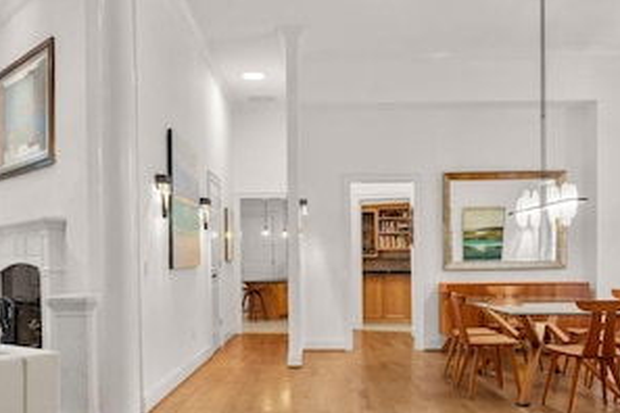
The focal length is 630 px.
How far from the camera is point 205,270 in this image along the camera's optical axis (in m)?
7.81

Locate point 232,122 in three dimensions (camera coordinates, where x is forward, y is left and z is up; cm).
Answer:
(1027, 124, 131)

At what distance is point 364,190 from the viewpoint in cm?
1123

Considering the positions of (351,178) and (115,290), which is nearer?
(115,290)

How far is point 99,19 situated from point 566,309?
4491mm

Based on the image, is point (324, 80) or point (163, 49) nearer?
point (163, 49)

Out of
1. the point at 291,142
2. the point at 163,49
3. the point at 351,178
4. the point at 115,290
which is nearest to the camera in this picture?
the point at 115,290

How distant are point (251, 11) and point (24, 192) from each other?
2.92 m

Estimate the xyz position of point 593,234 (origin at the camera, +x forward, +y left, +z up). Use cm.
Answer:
(836, -378, -40)

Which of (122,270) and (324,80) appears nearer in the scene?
(122,270)

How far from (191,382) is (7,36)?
149 inches

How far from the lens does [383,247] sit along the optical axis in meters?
12.0

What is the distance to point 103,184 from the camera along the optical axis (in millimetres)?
4371

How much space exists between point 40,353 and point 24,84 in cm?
308

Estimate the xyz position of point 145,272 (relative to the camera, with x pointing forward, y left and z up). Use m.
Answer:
(5.04, 1.33, -0.54)

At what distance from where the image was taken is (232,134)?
1026 centimetres

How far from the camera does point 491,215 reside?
28.0 ft

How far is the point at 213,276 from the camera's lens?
857 centimetres

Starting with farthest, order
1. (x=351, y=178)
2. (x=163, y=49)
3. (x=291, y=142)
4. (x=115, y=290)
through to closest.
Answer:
1. (x=351, y=178)
2. (x=291, y=142)
3. (x=163, y=49)
4. (x=115, y=290)

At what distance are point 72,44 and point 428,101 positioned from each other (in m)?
4.78

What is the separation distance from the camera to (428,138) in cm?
877

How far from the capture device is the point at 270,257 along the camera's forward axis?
1355 cm

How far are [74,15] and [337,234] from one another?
15.2ft
